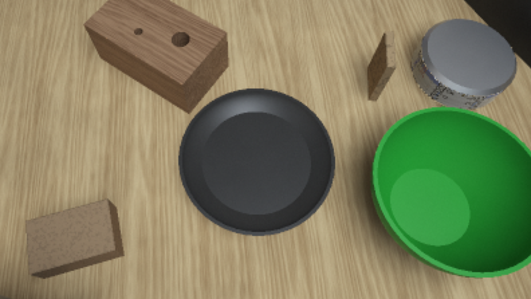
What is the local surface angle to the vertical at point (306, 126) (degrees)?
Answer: 61°
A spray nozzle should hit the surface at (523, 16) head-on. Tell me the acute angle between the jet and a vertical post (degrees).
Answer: 90°
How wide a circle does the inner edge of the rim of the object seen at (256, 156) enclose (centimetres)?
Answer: 12.9 cm
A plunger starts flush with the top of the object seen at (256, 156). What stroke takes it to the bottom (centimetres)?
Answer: 1.0 cm
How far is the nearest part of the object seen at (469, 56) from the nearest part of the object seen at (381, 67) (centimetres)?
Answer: 3.4 cm
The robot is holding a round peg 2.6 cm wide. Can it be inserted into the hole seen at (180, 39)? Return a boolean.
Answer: false
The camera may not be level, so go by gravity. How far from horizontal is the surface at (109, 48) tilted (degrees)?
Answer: 90°
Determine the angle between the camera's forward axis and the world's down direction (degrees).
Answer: 22°
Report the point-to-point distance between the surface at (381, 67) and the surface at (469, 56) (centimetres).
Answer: 8.8 cm
